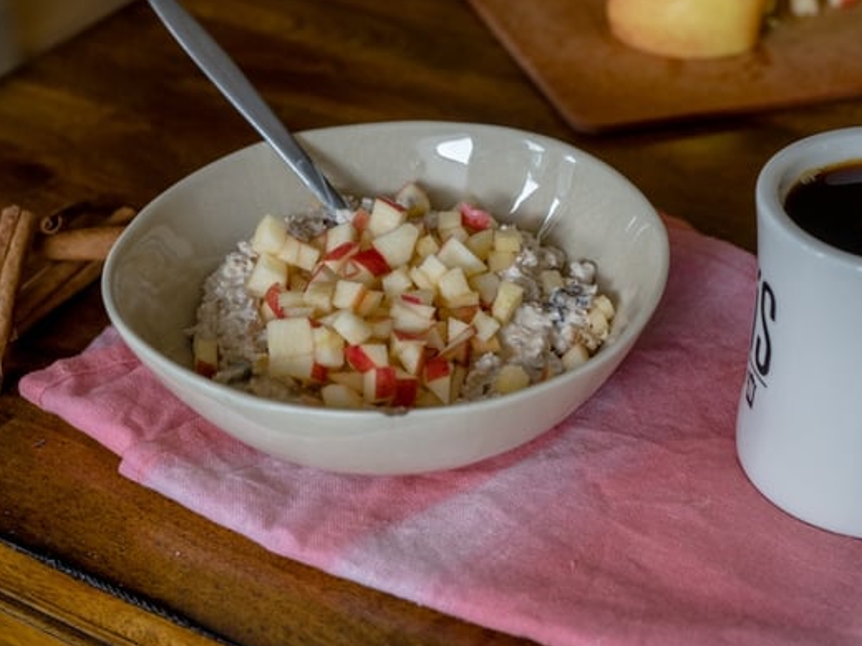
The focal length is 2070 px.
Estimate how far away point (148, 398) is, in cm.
63.3
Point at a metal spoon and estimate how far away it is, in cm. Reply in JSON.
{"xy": [241, 93], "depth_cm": 68.6}
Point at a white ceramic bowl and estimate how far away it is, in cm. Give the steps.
Pixel: (382, 168)
Endpoints: (108, 312), (665, 252)
Size in pixels = sqrt((665 - 108)**2 + (312 - 252)**2) = 560 px
Physical size ~ 17.5 cm
Depth = focal length * physical size / size in pixels = 2070 * 17.5 / 560 = 64.7 cm
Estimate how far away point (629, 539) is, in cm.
58.4
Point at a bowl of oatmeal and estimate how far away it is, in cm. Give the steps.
Pixel: (392, 292)
Endpoints: (108, 312), (665, 272)
Size in pixels = sqrt((665 - 108)**2 + (312 - 272)**2) = 558 px
Physical size ~ 17.0 cm
Depth = focal length * physical size / size in pixels = 2070 * 17.0 / 558 = 63.1 cm
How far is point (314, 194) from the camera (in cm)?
67.9
